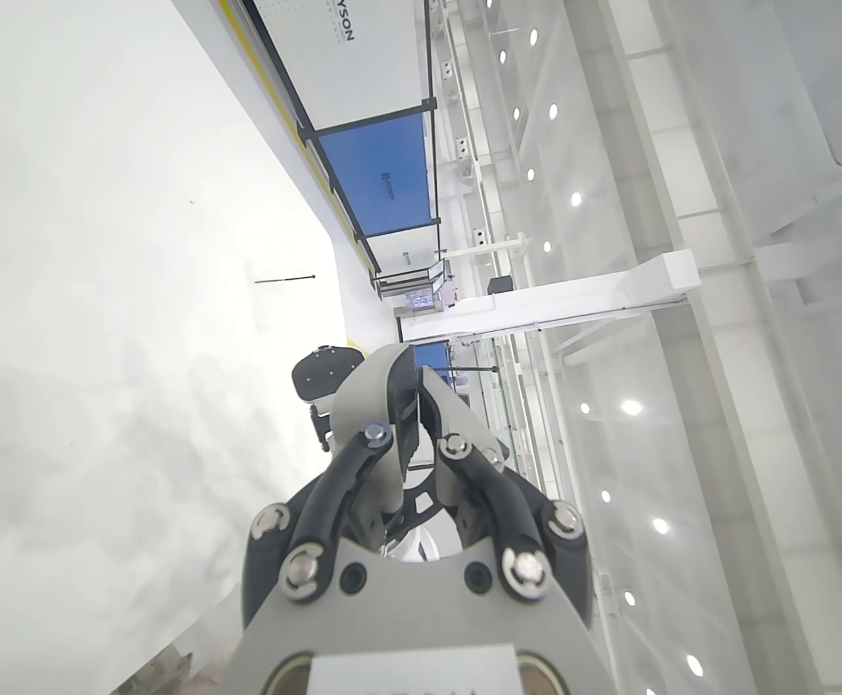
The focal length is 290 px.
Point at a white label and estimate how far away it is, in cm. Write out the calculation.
Position in the image: (460, 669)
Opposite edges: (311, 669), (517, 669)
Apparent size = 517 - 311 = 206 px
Real size ≈ 3.2 cm
Depth = focal length × real size / apparent size = 290 × 3.2 / 206 = 4.5 cm
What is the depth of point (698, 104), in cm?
279.8
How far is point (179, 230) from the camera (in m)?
0.261
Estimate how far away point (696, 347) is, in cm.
286.7
